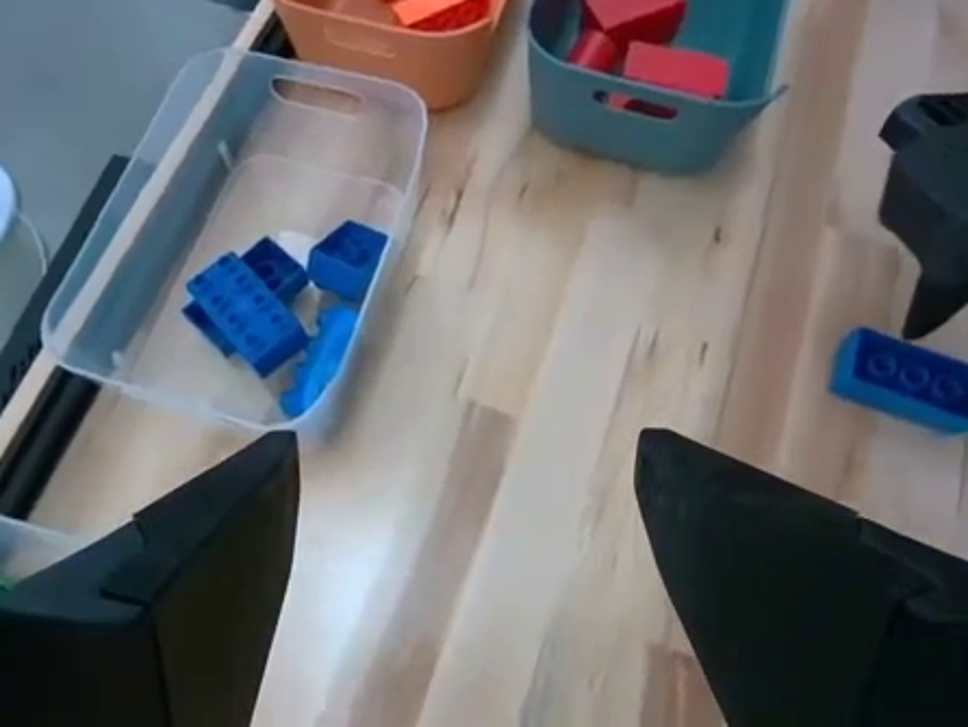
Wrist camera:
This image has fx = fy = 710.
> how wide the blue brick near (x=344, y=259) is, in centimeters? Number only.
3.6
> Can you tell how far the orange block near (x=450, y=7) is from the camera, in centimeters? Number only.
45.5
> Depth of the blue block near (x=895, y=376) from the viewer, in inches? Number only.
14.2
